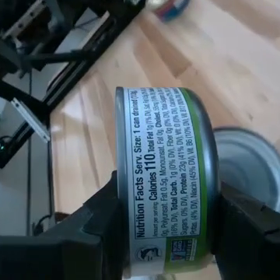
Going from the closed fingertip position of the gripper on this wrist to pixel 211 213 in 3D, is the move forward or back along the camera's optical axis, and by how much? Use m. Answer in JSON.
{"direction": "back", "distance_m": 0.026}

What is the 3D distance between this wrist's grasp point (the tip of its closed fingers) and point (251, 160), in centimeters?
3.9

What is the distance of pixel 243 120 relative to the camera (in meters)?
0.314

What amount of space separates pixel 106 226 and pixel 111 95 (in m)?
0.509

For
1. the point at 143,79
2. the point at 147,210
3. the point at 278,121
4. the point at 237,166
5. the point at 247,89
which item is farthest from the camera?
the point at 143,79

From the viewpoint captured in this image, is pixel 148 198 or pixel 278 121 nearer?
pixel 148 198

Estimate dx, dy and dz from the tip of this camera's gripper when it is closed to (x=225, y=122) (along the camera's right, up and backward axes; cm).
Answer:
(10.2, 4.2, -22.2)

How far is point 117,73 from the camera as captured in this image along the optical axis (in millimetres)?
578

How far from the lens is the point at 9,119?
12.378 feet

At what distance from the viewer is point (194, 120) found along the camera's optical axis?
0.088 metres

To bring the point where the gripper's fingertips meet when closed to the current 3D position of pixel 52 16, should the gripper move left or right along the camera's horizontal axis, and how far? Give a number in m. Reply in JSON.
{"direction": "left", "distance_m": 0.118}

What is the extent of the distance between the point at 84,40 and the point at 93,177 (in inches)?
19.06

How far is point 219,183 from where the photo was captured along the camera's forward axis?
0.084 metres

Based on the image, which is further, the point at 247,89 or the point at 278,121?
the point at 247,89

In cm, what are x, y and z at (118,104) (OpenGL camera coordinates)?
(-0.8, 1.3, -9.3)

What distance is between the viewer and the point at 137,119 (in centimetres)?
8.6

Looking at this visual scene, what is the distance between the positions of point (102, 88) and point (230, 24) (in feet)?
1.033

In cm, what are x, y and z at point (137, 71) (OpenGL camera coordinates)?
(-0.4, 14.3, -52.4)

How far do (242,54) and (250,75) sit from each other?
0.145 feet

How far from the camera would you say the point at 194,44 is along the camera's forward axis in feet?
1.432

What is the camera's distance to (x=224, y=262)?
3.10 inches

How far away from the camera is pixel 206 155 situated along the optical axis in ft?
0.271

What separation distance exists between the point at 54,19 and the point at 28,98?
45.1 cm

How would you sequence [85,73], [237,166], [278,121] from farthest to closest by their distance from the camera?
1. [85,73]
2. [278,121]
3. [237,166]

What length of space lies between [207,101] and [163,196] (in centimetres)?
31.1

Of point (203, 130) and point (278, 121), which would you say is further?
point (278, 121)

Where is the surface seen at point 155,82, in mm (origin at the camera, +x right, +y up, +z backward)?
(30, 107, -469)
